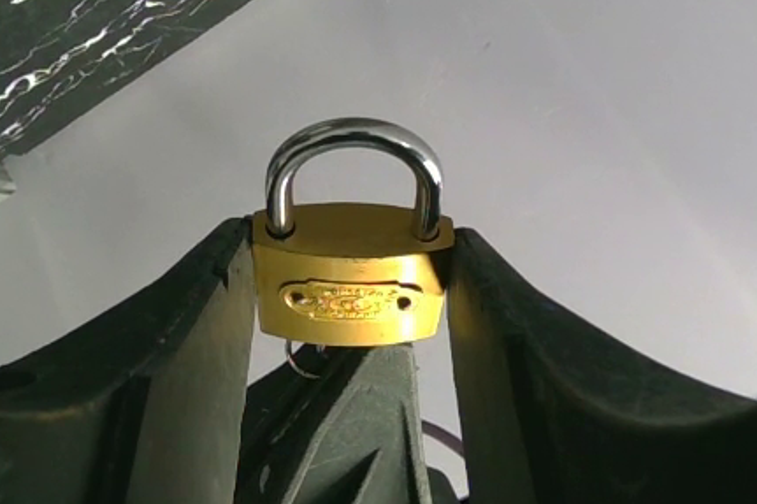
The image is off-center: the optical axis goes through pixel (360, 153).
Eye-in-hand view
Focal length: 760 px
**In the camera's frame, with x forward, y left, z up, what is the (x, y, z) position of the steel shackle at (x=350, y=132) in cm?**
14.3, 0.2, 0.4

**Express the location of the padlock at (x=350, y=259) relative to the camera as a 3D vector in cm, with the axes being x forward, y left, z up.**
14.0, 0.2, -2.0

